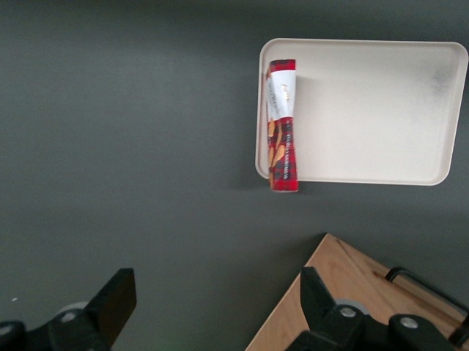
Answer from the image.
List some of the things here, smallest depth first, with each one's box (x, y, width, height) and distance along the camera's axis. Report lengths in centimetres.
red shortbread packet: [266, 59, 32, 133]; 44.1 cm
white rectangular tray: [256, 39, 212, 146]; 54.4 cm

